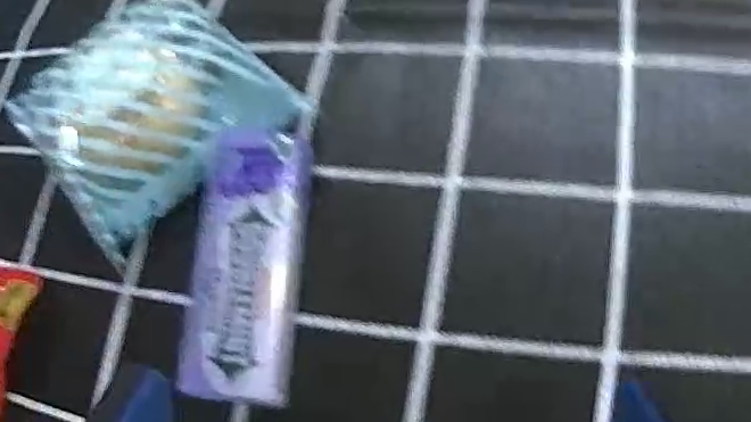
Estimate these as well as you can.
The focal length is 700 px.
With the camera unmoved, the horizontal direction the pale blue bag at x=149, y=112 must move in to be centred is right.
the location of the pale blue bag at x=149, y=112 relative to the purple gum pack at x=246, y=271, in camera left/right, up/down, forward/back: 3.3 centimetres left, 4.5 centimetres up and 1.5 centimetres forward
